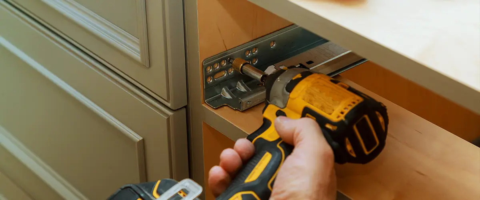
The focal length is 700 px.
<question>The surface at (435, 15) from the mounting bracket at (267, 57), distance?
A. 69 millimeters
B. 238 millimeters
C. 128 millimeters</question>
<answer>B</answer>
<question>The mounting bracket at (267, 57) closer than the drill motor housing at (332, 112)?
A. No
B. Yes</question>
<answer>A</answer>
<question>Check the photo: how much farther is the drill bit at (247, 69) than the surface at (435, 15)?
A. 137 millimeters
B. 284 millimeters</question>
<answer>A</answer>
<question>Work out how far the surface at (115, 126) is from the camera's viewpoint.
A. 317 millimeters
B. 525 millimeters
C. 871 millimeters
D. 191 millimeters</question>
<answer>C</answer>
